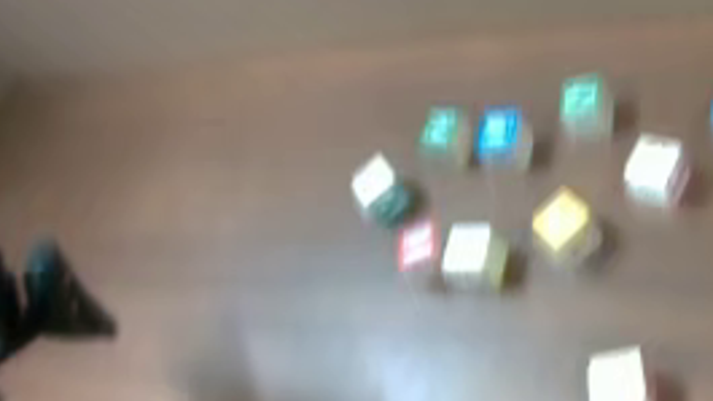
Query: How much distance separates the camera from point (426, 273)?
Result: I'd say 601 mm.
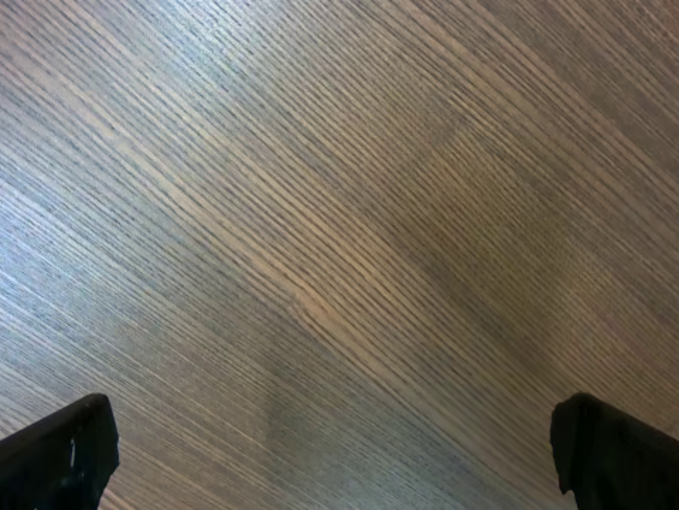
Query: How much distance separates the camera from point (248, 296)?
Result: I'd say 185 mm.
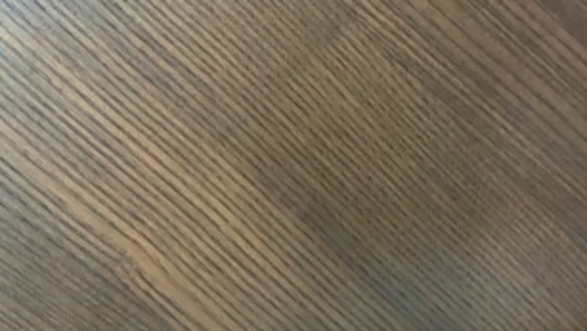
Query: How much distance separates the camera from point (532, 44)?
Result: I'd say 186 mm.
